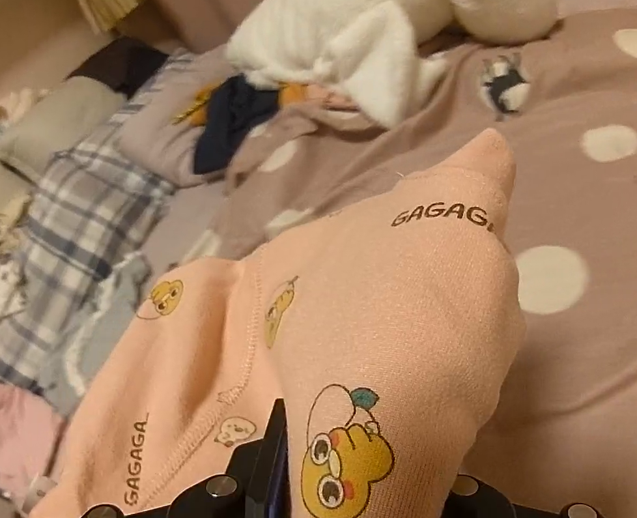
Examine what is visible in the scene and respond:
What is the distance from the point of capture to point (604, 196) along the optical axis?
0.917ft

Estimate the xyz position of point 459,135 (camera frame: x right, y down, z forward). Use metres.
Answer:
(0.163, -0.150, 0.440)

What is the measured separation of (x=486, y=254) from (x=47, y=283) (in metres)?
0.79

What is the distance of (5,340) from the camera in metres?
0.57

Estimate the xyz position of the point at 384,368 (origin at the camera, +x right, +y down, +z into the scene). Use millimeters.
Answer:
(12, 20, 73)

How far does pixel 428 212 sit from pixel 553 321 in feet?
0.69

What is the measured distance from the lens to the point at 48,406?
0.53 metres

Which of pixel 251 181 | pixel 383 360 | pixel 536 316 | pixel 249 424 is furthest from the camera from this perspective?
pixel 251 181

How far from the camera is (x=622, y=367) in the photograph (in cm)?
18.9

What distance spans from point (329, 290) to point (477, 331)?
3.8cm

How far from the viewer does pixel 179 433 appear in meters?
0.12

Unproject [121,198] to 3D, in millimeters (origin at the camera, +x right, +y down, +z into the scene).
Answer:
(-424, -140, 789)

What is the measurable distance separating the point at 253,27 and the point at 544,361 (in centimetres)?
68.5

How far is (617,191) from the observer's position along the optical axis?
27.4cm

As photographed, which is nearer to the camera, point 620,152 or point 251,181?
point 620,152

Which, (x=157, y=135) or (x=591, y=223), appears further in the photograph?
(x=157, y=135)

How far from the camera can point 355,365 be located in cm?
7.6

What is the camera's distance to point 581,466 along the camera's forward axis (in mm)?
168

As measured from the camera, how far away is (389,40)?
44.3cm

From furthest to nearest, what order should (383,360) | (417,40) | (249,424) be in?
(417,40) > (249,424) > (383,360)

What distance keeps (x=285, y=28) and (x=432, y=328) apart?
0.62 metres

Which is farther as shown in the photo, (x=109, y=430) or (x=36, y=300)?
(x=36, y=300)

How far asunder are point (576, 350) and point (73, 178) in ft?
3.10
